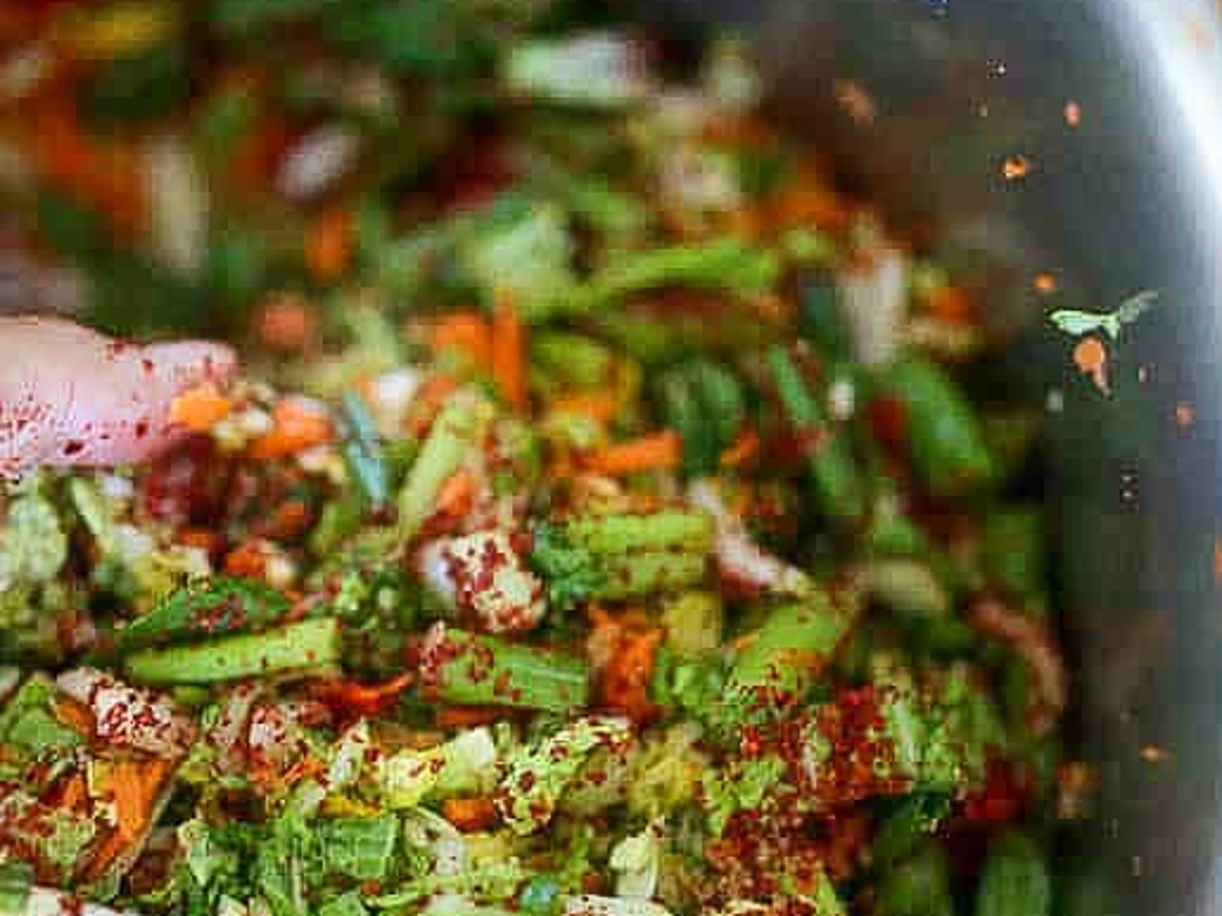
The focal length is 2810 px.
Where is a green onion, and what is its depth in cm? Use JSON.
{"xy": [243, 656], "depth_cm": 35.8}
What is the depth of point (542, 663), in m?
0.359
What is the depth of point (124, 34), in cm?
44.8
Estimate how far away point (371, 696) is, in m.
0.359
